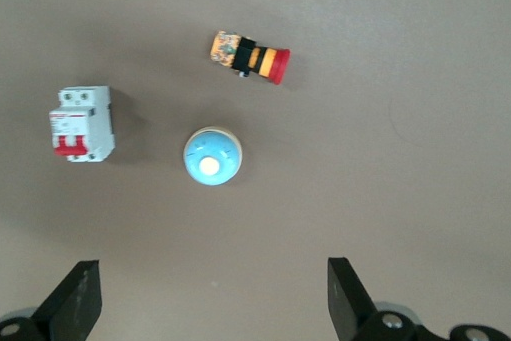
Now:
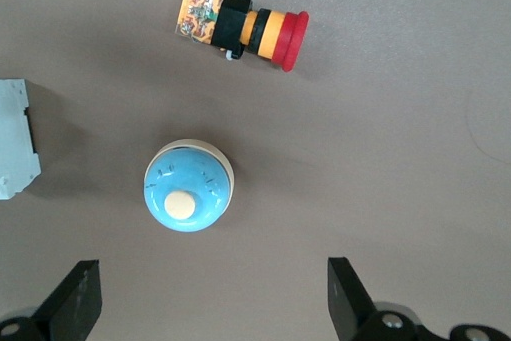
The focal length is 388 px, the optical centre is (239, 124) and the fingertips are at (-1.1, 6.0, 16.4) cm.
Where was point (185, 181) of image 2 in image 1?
[212, 151]
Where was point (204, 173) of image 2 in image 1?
[224, 147]
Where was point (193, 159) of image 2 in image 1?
[217, 138]
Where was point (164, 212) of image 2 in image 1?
[198, 171]
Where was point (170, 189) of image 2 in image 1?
[203, 156]
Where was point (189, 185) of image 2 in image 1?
[215, 154]
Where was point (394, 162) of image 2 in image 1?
[344, 143]
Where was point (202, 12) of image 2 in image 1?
[226, 48]
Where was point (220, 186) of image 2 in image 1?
[234, 155]
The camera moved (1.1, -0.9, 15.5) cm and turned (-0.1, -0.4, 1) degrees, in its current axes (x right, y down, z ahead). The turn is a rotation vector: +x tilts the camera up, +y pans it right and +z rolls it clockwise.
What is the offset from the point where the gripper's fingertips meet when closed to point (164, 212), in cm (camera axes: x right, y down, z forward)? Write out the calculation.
In image 1: (198, 171)
Lens distortion: small
Without the rotation = (198, 171) rotated by (0.1, 0.4, -1) degrees = (202, 171)
Shift in y = 171 - 212 = -41 px
Pixels from centre = 171 - 124 = 47 px
Depth = (focal length × move down - pixels from centre × move ahead) / shift = (388 × (-0.9) - 47 × 15.5) / (-41) = (-349.2 - 728.5) / (-41) = -1077.7 / (-41) = 26.3 cm
Right of the camera = (x - centre x) × depth / focal length = (164 - 239) × 26.3 / 388 = -5.1 cm
Down from the camera = (y - centre y) × depth / focal length = (212 - 124) × 26.3 / 388 = 6.0 cm
From the fingertips = (right, down, depth) - fingertips = (-5.1, 6.0, 26.3) - (-1.1, 6.0, 16.4) = (-4.0, 0.0, 9.9) cm
Between the fingers? no
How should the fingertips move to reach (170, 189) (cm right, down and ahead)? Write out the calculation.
In image 1: (203, 156)
Lens distortion: small
Without the rotation = (203, 156) rotated by (0.1, 0.4, -1) degrees = (206, 156)
Shift in x = 206 - 170 = 36 px
Pixels from centre = 206 - 239 = -33 px
Depth = (focal length × move right - pixels from centre × move ahead) / shift = (388 × 1.1 - (-33) × 15.5) / 36 = (426.8 - (-511.5)) / 36 = 938.3 / 36 = 26.1 cm
Right of the camera = (x - centre x) × depth / focal length = (170 - 239) × 26.1 / 388 = -4.6 cm
Down from the camera = (y - centre y) × depth / focal length = (189 - 124) × 26.1 / 388 = 4.4 cm
From the fingertips = (right, down, depth) - fingertips = (-4.6, 4.4, 26.1) - (-1.1, 6.0, 16.4) = (-3.5, -1.6, 9.7) cm
Between the fingers? no
